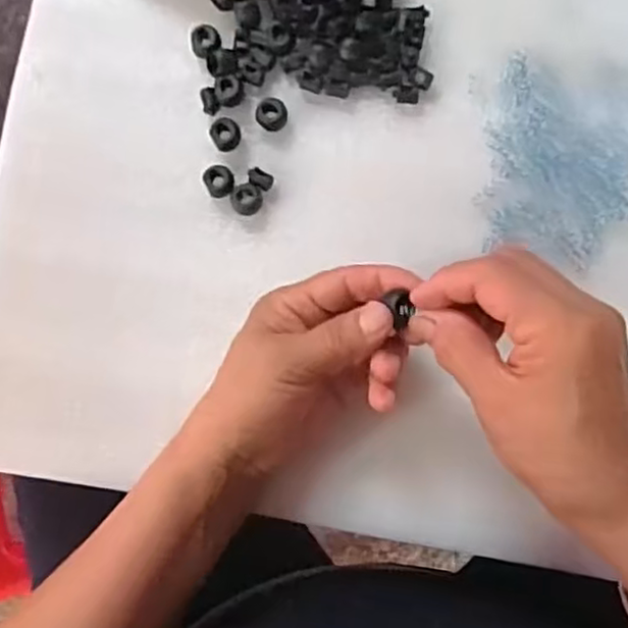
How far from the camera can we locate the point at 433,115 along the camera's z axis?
15.60 inches

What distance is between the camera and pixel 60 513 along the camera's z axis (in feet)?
1.504

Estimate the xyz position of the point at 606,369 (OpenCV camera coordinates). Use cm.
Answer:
(11.2, 2.1, 26.4)

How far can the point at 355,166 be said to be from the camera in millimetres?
399

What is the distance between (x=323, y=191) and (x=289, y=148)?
0.032m

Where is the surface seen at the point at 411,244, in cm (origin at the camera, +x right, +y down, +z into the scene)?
(5.5, -3.9, 39.2)

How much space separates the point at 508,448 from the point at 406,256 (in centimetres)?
14.7

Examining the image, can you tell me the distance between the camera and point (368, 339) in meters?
0.321

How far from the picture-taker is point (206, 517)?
344 mm

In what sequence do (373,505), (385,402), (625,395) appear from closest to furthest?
(625,395)
(385,402)
(373,505)

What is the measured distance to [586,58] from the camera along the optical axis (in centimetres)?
39.4

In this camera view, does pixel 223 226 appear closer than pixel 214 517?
No

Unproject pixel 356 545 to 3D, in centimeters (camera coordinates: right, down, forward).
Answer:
(5.4, 29.5, 85.5)

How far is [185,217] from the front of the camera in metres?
0.394

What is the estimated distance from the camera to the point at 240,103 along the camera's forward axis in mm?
401

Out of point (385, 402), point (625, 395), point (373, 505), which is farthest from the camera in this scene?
point (373, 505)

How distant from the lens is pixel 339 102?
1.308ft

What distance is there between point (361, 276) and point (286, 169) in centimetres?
10.0

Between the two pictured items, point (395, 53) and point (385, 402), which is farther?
point (395, 53)

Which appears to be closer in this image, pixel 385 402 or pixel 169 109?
pixel 385 402

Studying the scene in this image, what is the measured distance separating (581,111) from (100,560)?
350 millimetres

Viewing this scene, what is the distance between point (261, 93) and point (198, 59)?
0.134ft

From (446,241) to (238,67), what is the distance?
0.153 meters
